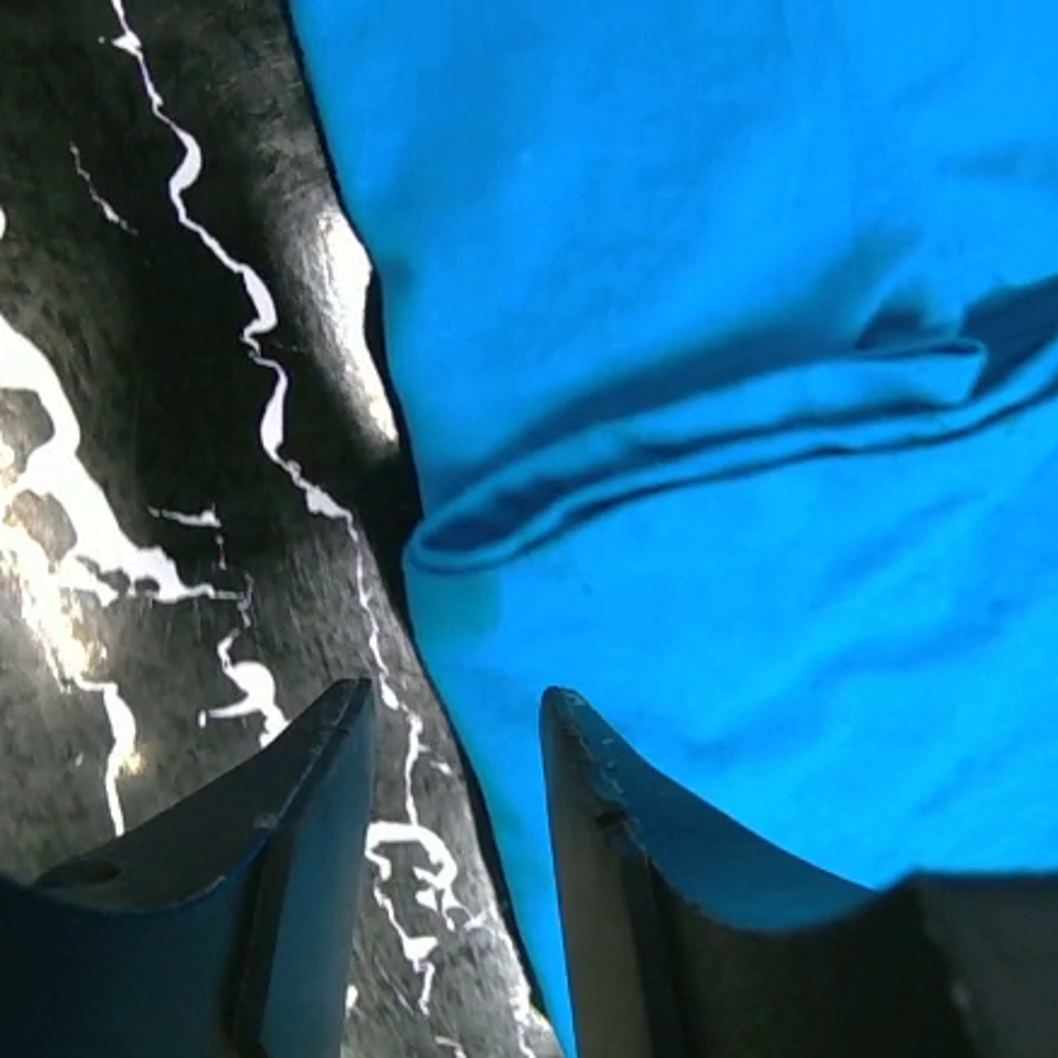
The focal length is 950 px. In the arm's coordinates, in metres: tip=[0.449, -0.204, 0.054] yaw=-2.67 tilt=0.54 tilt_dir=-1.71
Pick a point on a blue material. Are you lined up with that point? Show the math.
Blue material: at (812, 320)
Going straight down, the gripper lands at: (403, 622)
Offset right in the picture ≈ 0.072 m
Offset up in the picture ≈ 0.054 m
Picture right, in the arm's axes = (cos(yaw), sin(yaw)) = (cos(-2.67), sin(-2.67)) = (-0.891, -0.454)
Picture up, in the arm's axes = (-sin(yaw), cos(yaw)) = (0.454, -0.891)
Move = offset right * picture right + offset up * picture up = 0.072 * (-0.891, -0.454) + 0.054 * (0.454, -0.891) = (-0.040, -0.081) m
New position = tip + move = (0.449, -0.204) + (-0.040, -0.081) = (0.409, -0.285) m
Distance to move = sqrt((-0.040)^2 + (-0.081)^2) = 0.090 m
Lined up (within 0.02 m)? 0.090 >= 0.02, so no
